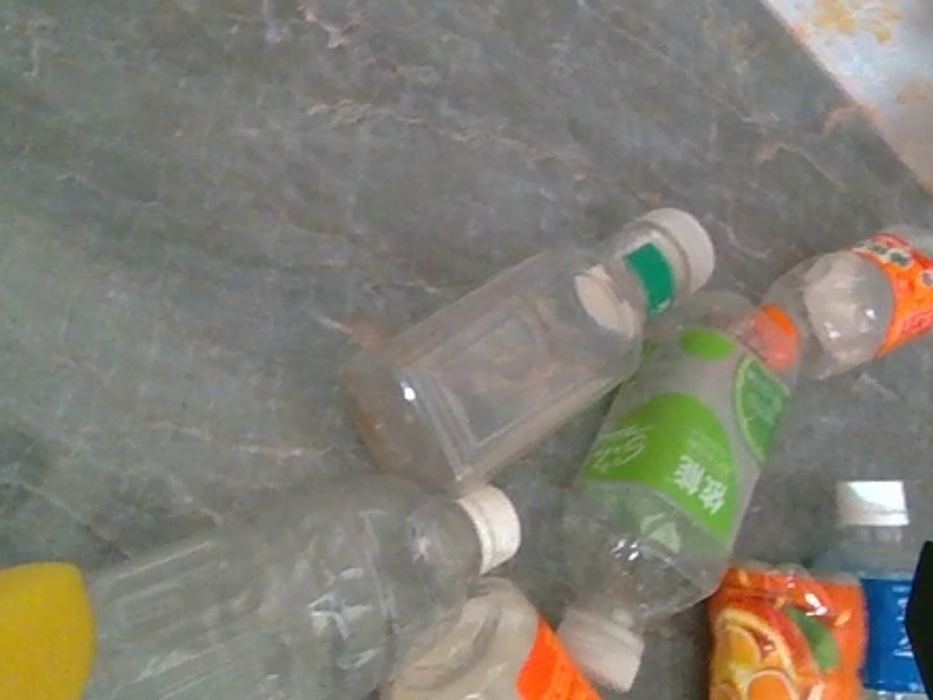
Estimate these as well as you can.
If the picture were reflected across its vertical centre line, is the white-capped bottle seen at (274, 605) then to the left or right of the green-label bottle seen at (677, 457)?
right

If the arm must approach the green-label bottle seen at (677, 457) from the side without crossing over the white-capped bottle seen at (274, 605) in the image, should it come from the right or left?
right

